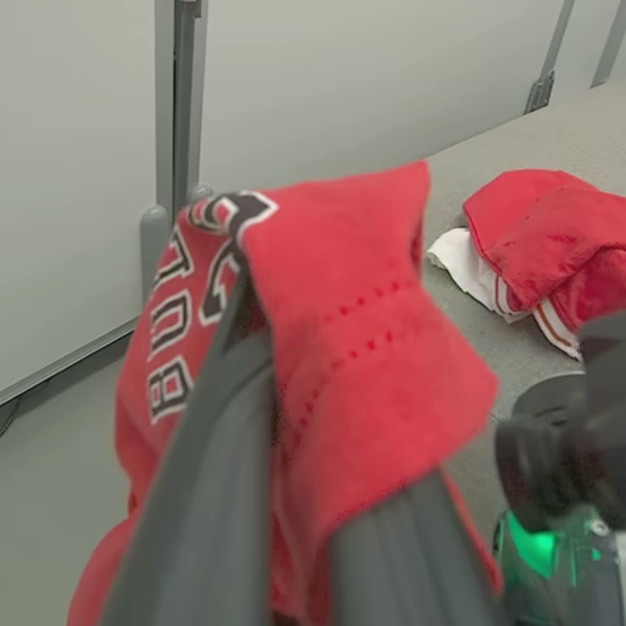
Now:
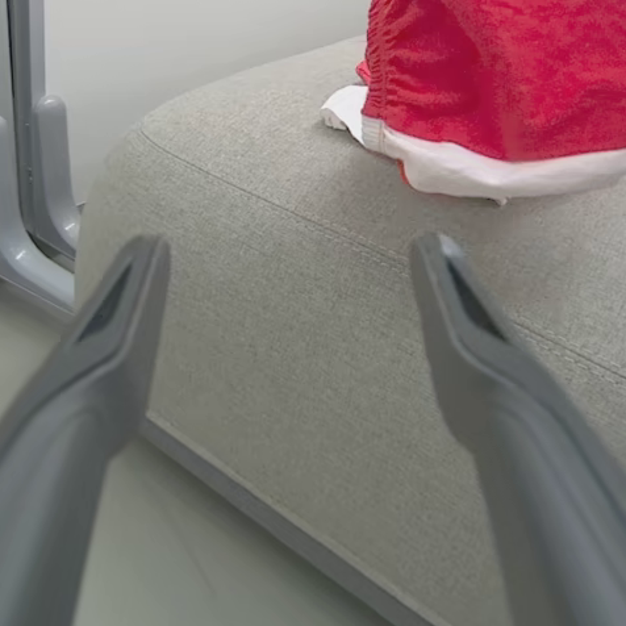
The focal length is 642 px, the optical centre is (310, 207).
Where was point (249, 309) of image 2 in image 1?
hidden
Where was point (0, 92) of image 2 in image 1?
[163, 186]
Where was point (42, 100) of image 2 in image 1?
[196, 190]
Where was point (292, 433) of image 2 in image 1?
hidden
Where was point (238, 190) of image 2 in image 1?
hidden
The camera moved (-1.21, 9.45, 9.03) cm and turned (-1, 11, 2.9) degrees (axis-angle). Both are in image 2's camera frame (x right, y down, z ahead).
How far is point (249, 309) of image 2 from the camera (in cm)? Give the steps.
Match in image 1: hidden, so can't triangulate
Depth ~ 41.4 cm
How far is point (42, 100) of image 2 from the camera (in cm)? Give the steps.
Match in image 1: (196, 190)
Lens distortion: small
With the camera's turn undone = (196, 190) rotated by (1, -11, -2.9) degrees = (62, 187)
Disparity in y = 187 - 100 = 87 px
Pixels from centre = 187 - 207 = -20 px
Depth = (focal length * move down - pixels from centre * move ahead) / disparity = (642 * 9.45 - (-20) * 9.03) / 87 = (6066.9 - (-180.6)) / 87 = 6247.5 / 87 = 71.8 cm
